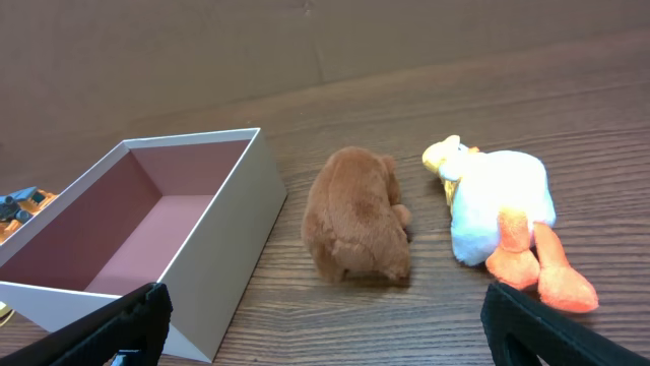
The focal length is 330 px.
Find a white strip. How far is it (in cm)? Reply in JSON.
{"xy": [219, 136], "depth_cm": 34.9}
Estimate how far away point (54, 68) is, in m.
0.66
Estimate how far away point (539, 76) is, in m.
0.46
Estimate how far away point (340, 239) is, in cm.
23.8
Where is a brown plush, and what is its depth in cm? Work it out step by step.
Location: (358, 219)
Edges: (355, 147), (355, 270)
Apparent size = 270 - 147 = 123 px
Real size ~ 9.7 cm
Depth = focal length * real size / apparent size = 330 * 9.7 / 123 = 26.0 cm
